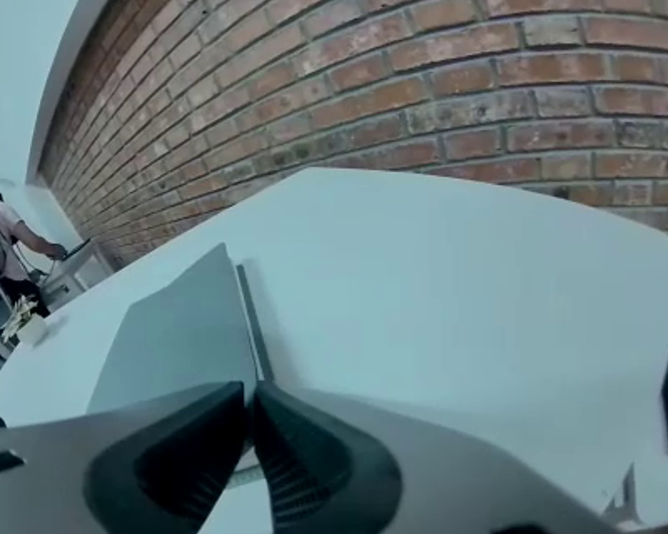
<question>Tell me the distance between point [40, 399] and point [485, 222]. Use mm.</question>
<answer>Straight line: 488 mm.</answer>
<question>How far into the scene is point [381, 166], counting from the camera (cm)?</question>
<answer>Roughly 52.5 cm.</answer>
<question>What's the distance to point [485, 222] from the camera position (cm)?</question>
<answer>21.3 cm, roughly.</answer>
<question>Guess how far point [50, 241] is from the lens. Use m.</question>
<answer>It's about 1.121 m away.</answer>
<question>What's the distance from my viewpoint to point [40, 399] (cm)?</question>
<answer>Looks like 13.6 cm.</answer>
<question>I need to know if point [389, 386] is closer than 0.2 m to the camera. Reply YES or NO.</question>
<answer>YES</answer>
